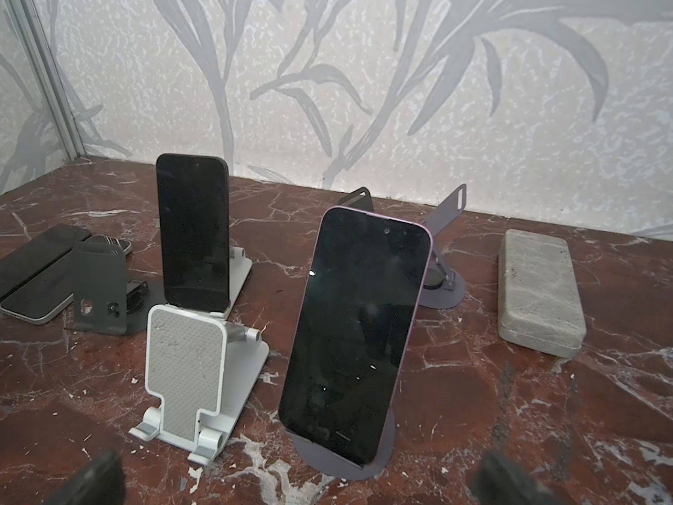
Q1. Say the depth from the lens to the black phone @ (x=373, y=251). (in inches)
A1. ~8.6 in

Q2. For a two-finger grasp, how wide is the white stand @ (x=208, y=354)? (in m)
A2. ~0.085 m

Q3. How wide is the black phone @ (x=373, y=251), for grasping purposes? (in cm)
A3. ~6.9 cm

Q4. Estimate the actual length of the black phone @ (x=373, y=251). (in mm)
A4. ~144 mm

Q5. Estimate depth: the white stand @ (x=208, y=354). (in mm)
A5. ~249 mm

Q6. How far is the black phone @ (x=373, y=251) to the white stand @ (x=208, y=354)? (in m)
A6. ~0.131 m

